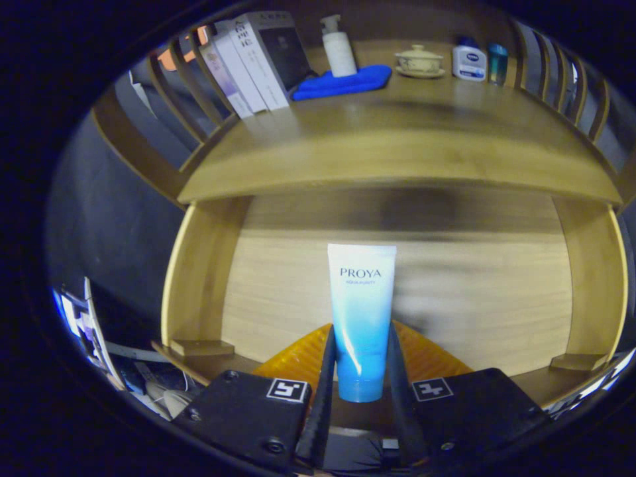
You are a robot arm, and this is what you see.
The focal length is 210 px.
which is deeper the spot at (376, 328) or the spot at (232, 172)
Format: JSON
=> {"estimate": "spot at (232, 172)"}
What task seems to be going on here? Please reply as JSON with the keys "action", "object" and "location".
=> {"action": "picking up or placing", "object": "white-to-blue PROYA tube", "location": "lower compartment of a wooden shelf"}
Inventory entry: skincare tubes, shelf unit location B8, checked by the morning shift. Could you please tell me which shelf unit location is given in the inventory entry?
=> B8
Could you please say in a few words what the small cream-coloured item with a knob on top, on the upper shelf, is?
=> A small lidded bowl or cup
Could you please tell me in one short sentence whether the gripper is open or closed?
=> The gripper is closed around an item.
Farther one, the spot at (399, 291) or the white-to-blue squeeze tube at (359, 317)? Format: JSON
=> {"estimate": "spot at (399, 291)"}
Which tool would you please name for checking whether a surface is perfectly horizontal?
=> A spirit level
Please tell me the depth of the spot at (217, 304) as seen from the camera. I need it in cm. Format: JSON
=> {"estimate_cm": 27.5}
